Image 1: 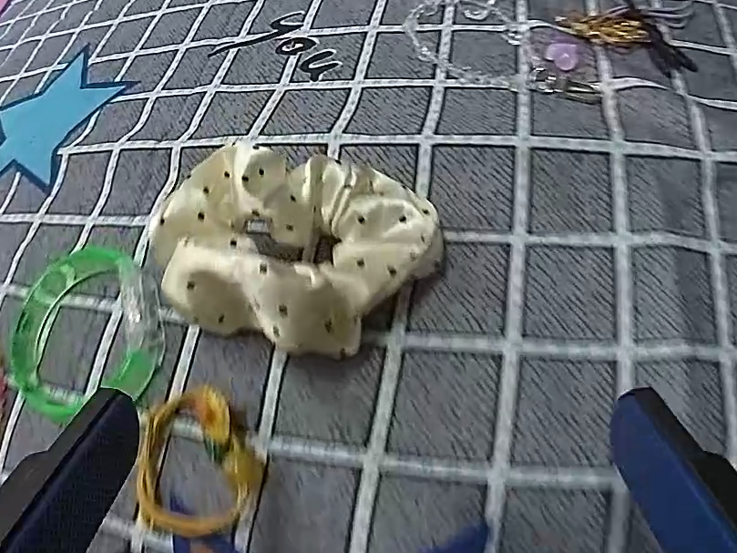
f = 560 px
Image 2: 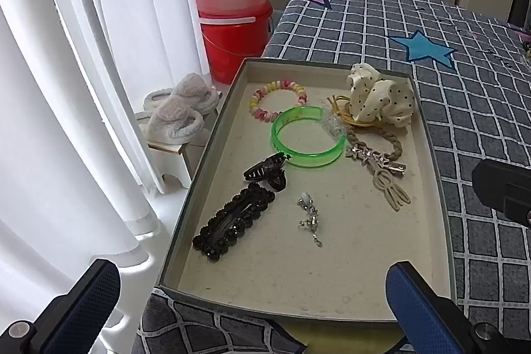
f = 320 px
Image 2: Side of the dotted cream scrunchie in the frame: right.
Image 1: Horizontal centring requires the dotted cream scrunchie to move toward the right.
